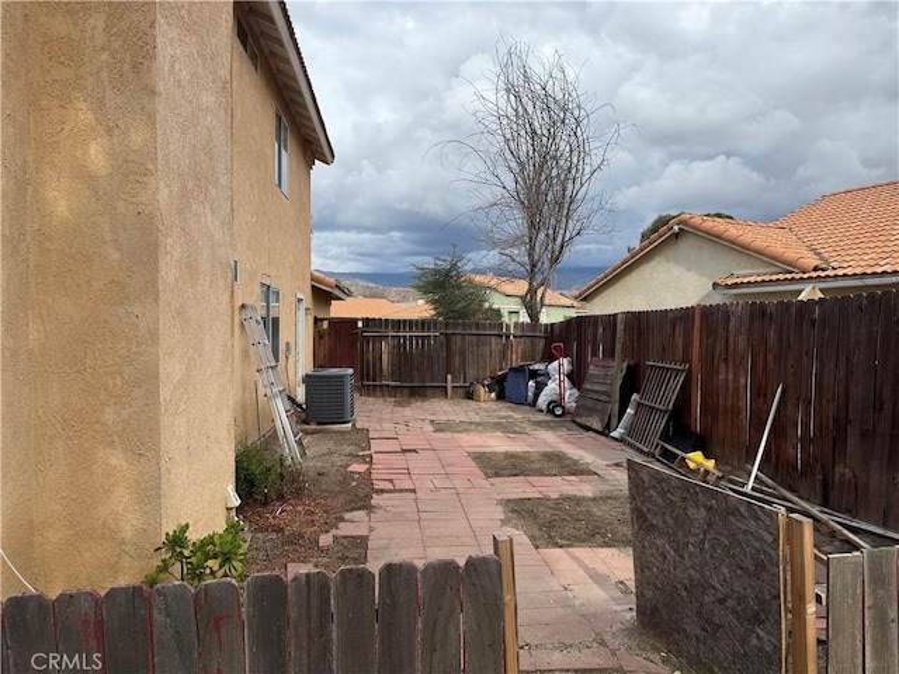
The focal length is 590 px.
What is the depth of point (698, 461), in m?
7.16
